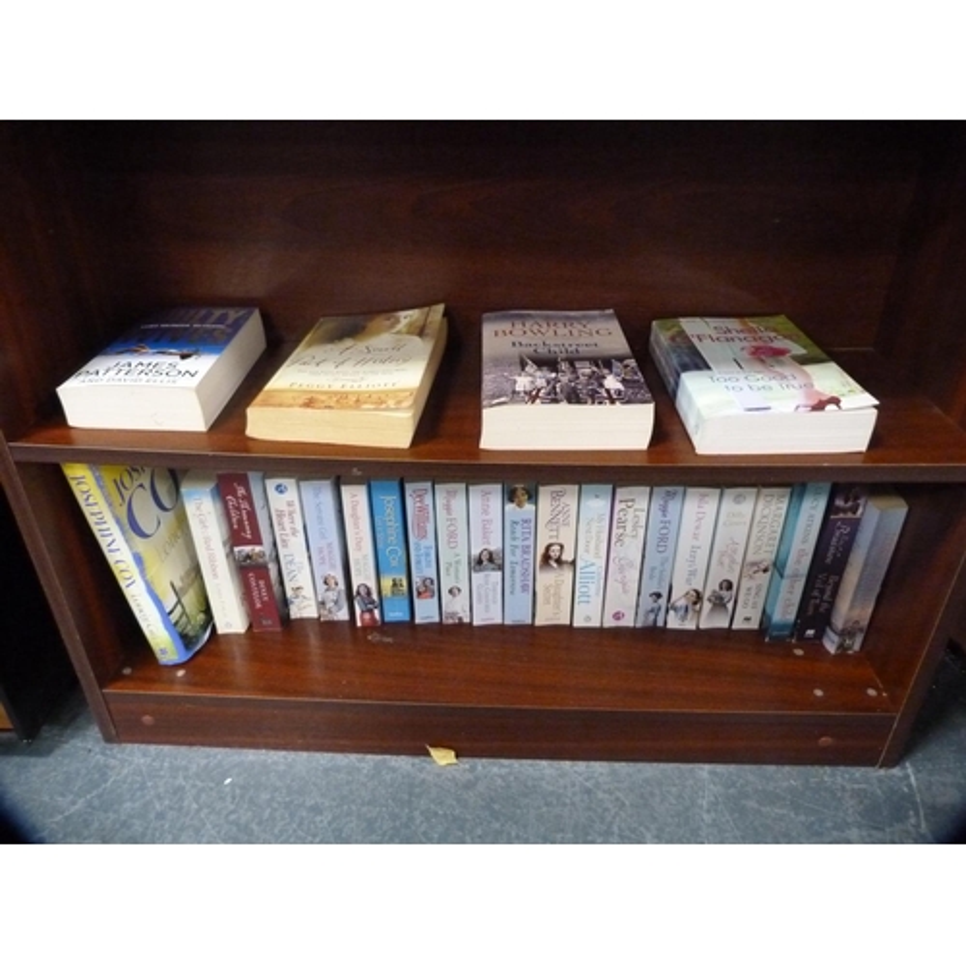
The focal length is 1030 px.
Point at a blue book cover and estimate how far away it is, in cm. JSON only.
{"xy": [167, 371], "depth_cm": 86.0}
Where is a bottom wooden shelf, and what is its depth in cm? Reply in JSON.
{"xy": [511, 698], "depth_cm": 96.5}
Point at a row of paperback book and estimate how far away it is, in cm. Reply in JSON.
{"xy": [487, 551], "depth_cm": 98.4}
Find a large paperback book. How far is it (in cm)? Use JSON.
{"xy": [760, 387], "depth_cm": 84.0}
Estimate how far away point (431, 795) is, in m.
0.962
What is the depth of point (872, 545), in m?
0.947
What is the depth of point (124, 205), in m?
0.938
